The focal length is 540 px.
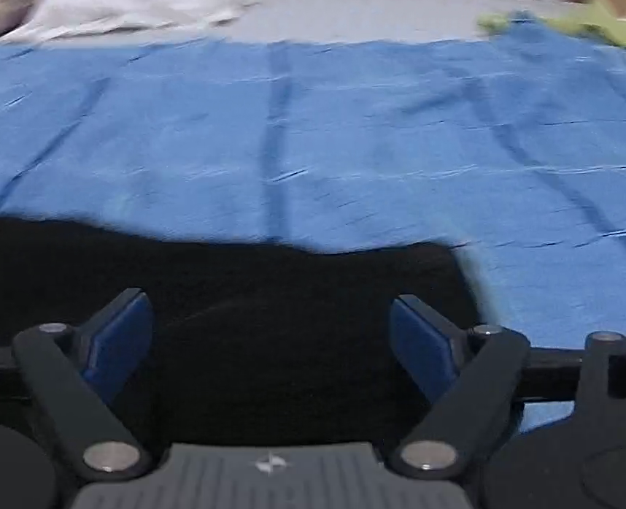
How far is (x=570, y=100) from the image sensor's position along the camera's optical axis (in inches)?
20.13

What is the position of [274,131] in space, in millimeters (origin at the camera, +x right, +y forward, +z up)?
(-33, 457, 105)

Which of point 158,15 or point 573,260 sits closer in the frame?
point 573,260

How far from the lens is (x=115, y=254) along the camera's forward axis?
267 millimetres

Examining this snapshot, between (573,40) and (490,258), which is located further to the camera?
(573,40)

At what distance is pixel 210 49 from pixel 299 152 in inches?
12.00

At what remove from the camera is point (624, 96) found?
52.4 cm

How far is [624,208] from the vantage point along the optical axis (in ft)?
1.087

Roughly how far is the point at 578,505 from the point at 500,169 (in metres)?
0.373

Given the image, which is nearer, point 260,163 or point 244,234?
point 244,234

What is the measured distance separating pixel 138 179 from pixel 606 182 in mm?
348

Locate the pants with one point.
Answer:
(205, 287)

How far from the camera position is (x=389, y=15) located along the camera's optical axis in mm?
1043

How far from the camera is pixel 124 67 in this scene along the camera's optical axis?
606 mm

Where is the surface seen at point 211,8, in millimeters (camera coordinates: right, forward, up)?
(-204, 1007, 493)

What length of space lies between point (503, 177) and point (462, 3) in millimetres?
1082

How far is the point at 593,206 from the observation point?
0.335 meters

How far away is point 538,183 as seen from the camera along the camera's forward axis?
1.219 ft
